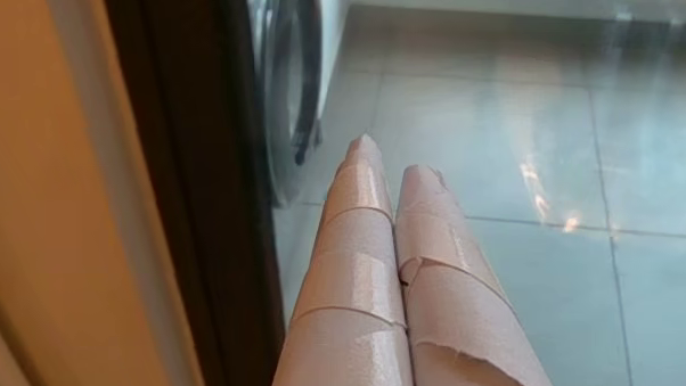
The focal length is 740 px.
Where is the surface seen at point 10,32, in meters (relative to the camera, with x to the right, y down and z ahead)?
(-0.240, -0.115, 0.529)

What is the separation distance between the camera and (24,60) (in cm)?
54.6

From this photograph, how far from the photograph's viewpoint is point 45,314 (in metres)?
0.800

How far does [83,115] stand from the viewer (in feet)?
1.912

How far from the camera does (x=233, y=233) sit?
2.643 ft

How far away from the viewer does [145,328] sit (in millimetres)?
804

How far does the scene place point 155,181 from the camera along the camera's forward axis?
0.742 meters

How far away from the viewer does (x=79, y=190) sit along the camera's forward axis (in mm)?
645

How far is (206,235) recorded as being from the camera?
81.2cm

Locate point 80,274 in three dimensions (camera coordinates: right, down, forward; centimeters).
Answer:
(-27.1, 8.5, 74.0)

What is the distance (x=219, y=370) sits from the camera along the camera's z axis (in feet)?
3.397
